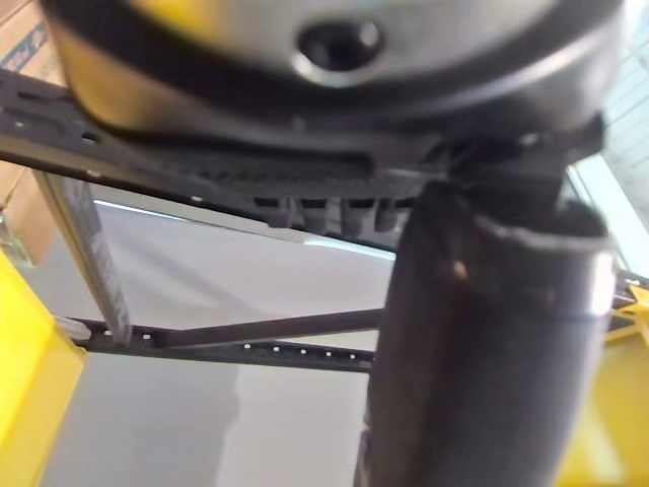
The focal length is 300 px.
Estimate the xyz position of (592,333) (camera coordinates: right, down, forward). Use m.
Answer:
(0.039, 0.011, 0.046)

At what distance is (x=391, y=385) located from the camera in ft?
0.21

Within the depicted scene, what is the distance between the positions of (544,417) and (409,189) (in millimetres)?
46

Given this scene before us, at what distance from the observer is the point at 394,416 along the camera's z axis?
6.4 cm

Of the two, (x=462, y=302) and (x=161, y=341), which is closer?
(x=462, y=302)

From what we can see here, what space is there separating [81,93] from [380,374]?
7.4 centimetres

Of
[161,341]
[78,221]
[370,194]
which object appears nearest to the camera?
[370,194]

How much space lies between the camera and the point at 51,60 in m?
0.43

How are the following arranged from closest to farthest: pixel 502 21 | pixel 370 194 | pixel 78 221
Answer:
pixel 502 21 → pixel 370 194 → pixel 78 221

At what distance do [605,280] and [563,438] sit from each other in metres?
0.03

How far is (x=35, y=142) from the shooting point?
0.519ft

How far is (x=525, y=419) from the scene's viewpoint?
5.1 cm

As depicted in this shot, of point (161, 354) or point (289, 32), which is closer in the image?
point (289, 32)

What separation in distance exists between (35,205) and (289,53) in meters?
0.65

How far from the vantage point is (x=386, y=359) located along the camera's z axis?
0.07m

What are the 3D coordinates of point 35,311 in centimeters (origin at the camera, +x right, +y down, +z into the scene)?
(-31.5, 5.1, 31.7)

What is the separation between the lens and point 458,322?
0.167ft

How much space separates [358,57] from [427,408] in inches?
2.36

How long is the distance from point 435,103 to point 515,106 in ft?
0.04

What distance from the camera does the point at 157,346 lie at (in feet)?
1.70

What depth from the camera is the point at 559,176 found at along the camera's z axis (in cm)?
5.2

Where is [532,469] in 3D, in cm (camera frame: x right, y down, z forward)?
(3.4, 3.6, 5.4)

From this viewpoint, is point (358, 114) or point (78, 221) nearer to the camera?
point (358, 114)
